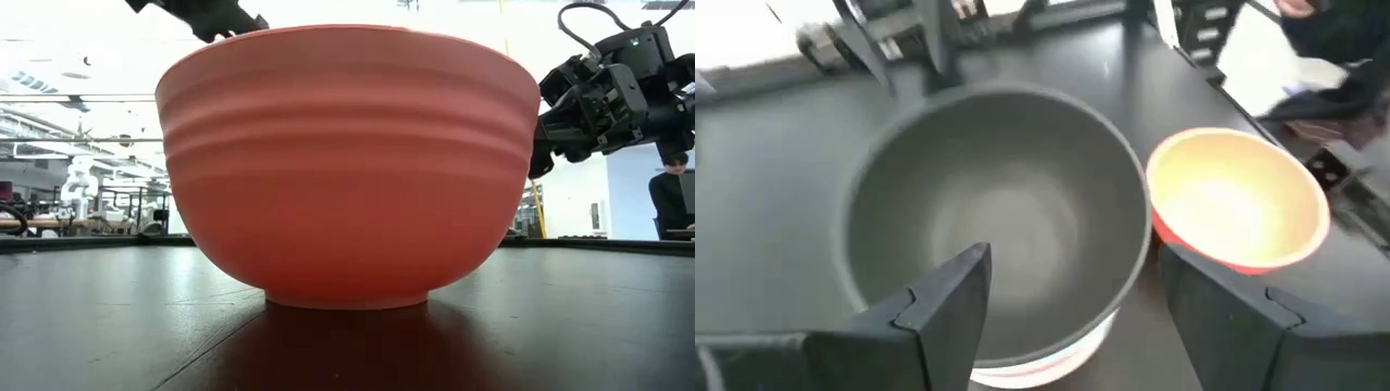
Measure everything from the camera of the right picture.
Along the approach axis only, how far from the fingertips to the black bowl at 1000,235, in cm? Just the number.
9.7
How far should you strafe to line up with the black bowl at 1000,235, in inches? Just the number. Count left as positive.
1.5
